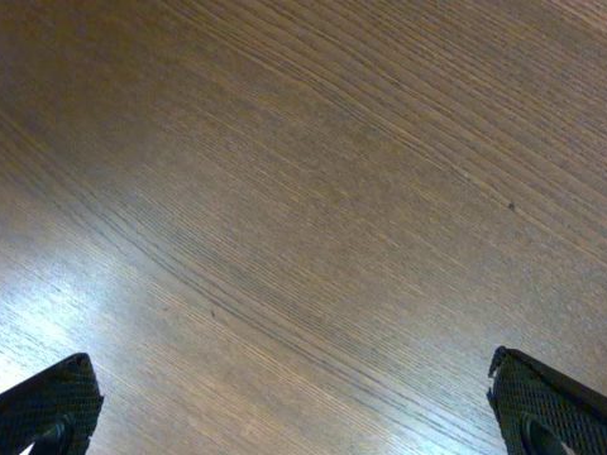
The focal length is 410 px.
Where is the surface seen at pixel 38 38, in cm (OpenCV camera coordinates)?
(-18.7, -13.3, 28.5)

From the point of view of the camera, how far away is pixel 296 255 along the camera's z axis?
28.3 centimetres

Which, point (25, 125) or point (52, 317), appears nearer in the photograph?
point (25, 125)

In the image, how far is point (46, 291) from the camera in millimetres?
330

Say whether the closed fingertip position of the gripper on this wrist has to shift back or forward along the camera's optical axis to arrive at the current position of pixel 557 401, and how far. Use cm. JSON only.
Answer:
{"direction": "back", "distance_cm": 2.2}

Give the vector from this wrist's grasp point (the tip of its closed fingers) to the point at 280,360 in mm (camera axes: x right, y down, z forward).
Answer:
(-16, 65, 208)

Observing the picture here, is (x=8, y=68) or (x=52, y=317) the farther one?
(x=52, y=317)

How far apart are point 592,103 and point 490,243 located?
3.81 inches

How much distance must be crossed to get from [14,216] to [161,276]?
13.1cm

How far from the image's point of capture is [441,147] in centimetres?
25.1

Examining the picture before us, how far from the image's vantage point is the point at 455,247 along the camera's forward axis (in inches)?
10.32

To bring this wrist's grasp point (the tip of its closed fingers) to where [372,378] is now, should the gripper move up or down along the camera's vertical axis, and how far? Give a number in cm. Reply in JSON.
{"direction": "down", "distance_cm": 7.4}

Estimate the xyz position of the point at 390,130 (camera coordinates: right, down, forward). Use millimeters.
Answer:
(54, -60, 255)

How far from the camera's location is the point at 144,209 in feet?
0.975

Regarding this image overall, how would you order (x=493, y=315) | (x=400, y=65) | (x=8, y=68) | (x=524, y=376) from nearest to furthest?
1. (x=524, y=376)
2. (x=400, y=65)
3. (x=493, y=315)
4. (x=8, y=68)

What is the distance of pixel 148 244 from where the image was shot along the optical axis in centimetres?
30.3

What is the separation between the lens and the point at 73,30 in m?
0.279

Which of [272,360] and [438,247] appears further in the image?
[272,360]

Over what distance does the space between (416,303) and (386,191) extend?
0.257ft

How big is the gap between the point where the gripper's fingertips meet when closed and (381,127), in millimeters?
194

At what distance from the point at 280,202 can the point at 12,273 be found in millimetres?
237

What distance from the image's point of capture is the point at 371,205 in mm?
267

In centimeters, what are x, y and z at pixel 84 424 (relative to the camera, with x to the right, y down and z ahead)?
(-4.8, 4.3, 8.9)

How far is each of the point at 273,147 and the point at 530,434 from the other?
220 millimetres

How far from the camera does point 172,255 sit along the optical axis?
0.988 ft

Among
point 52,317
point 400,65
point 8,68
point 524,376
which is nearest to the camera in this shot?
point 524,376

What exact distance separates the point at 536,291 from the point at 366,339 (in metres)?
0.114
